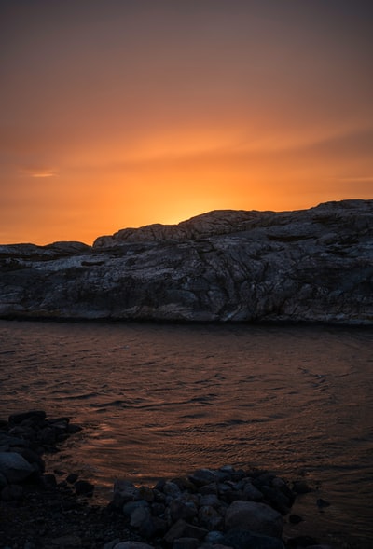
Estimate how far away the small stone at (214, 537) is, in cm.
893.8
